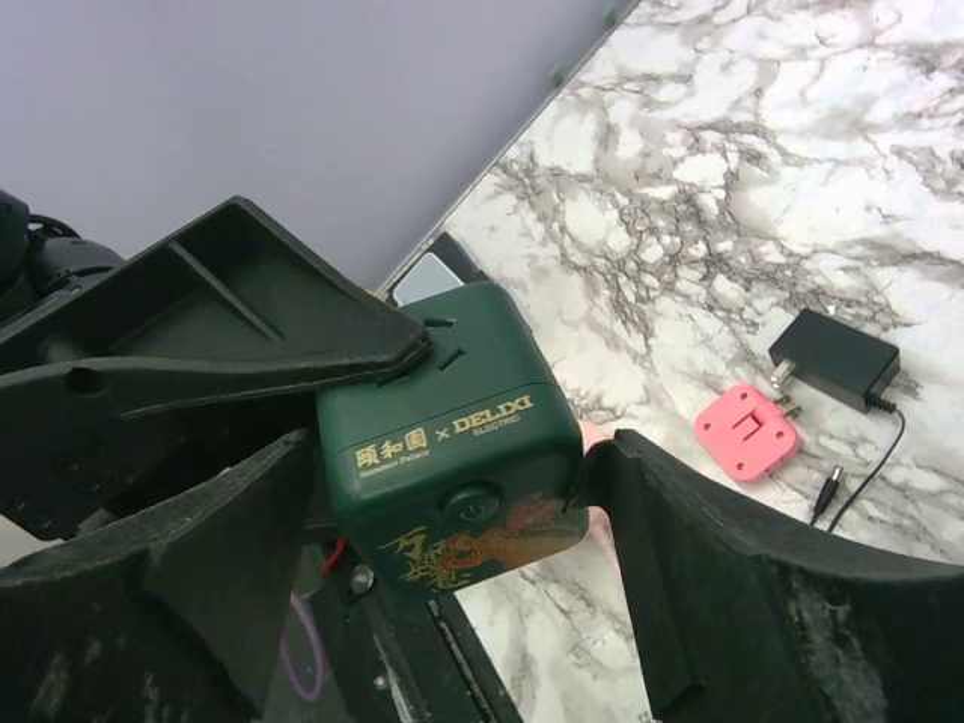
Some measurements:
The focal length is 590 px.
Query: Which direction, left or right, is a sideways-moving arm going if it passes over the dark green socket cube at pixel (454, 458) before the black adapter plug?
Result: right
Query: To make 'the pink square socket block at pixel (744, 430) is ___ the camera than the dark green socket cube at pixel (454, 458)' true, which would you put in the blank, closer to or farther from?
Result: farther from
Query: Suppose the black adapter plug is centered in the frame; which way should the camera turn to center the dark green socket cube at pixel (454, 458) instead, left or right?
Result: left
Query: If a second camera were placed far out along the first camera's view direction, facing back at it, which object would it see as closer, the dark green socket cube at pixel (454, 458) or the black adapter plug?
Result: the black adapter plug
